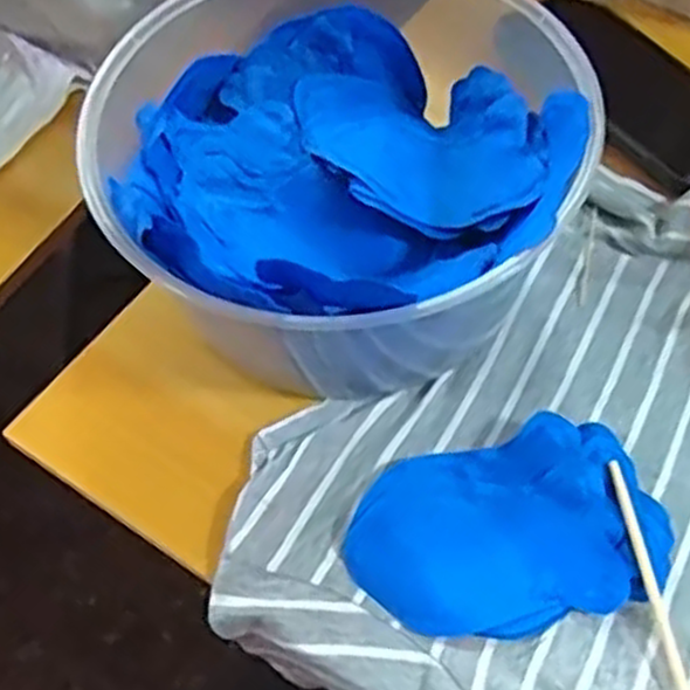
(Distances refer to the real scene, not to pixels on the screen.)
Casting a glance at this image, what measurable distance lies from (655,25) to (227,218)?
32.5 centimetres

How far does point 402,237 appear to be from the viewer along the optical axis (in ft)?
1.466

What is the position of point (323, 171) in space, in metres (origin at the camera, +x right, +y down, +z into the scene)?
(-0.010, -0.085, 0.449)

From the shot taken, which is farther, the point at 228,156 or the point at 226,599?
the point at 228,156

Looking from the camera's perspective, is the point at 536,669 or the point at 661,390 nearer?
the point at 536,669

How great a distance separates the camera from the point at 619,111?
0.625 m

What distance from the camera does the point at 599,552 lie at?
381 millimetres

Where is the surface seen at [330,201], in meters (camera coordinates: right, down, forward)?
(-0.007, -0.070, 0.448)

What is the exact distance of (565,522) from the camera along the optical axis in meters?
0.388

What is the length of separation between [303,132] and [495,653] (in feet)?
0.883

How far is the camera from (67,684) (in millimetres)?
910

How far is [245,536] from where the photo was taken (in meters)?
0.394

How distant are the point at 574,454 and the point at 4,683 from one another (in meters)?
0.738

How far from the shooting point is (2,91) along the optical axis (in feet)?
2.023

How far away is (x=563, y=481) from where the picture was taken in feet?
1.300

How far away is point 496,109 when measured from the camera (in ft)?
1.529

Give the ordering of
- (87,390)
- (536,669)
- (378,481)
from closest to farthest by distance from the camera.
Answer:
(536,669) → (378,481) → (87,390)

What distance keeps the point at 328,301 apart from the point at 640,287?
19.2 cm

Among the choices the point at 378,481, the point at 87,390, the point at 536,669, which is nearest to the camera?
the point at 536,669

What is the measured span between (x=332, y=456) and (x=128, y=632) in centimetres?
61.8

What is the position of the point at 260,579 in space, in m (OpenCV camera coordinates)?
(-0.037, 0.102, 0.388)

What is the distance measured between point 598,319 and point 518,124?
0.347 feet
